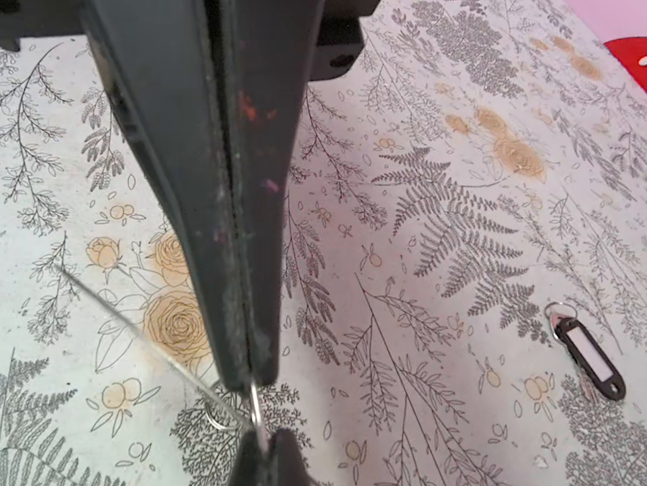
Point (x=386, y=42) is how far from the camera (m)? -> 0.466 m.
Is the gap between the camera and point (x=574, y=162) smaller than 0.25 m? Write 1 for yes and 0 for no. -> 0
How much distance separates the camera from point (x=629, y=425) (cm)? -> 31.0 cm.
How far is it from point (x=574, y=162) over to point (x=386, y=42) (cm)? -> 19.6 cm.
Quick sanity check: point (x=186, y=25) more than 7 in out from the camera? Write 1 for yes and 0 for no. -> 0
